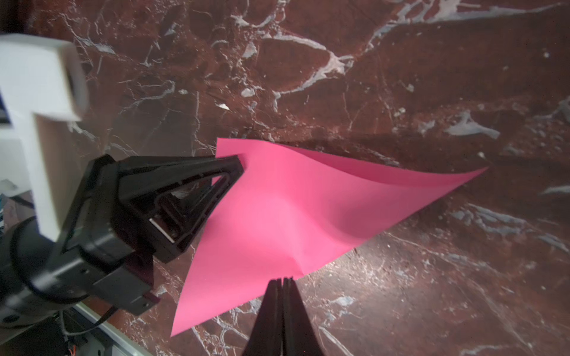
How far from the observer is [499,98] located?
0.12m

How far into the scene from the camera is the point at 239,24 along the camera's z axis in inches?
6.73

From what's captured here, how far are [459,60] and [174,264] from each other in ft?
0.98

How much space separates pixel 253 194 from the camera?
0.574 ft

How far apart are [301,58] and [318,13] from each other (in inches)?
1.20

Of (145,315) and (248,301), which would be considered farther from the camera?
(145,315)

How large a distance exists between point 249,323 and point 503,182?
22.4 cm

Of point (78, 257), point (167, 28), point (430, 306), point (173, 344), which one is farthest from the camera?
point (173, 344)

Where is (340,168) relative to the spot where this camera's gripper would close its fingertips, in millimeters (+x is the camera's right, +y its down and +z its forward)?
(43, -55, 49)

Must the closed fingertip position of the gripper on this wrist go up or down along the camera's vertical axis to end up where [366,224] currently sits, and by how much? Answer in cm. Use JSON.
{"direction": "up", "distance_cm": 1.8}

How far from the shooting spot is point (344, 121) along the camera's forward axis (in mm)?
148

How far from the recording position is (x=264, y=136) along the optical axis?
172mm

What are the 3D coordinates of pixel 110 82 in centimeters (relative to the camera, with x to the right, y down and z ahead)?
(-20.0, -10.2, 23.6)

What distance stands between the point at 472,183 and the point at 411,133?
4.6 centimetres

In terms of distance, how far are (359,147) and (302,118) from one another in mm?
48

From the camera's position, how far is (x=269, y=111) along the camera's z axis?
0.17m

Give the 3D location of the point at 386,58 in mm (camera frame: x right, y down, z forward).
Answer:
(72, -73, 135)

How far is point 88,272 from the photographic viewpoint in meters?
0.10

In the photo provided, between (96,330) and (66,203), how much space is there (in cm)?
30.8

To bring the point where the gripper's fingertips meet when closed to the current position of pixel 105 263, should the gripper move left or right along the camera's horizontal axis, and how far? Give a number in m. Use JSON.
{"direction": "left", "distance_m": 0.091}

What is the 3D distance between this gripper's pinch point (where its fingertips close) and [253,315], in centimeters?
12.7

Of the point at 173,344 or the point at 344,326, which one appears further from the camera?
the point at 173,344

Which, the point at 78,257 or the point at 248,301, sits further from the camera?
the point at 248,301

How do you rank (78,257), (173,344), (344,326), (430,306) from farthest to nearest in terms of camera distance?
(173,344)
(344,326)
(430,306)
(78,257)

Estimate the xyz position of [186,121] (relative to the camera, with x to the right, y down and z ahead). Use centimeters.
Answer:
(-9.4, -5.0, 20.1)

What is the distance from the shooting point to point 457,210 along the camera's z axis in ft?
0.42

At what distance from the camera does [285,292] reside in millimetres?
82
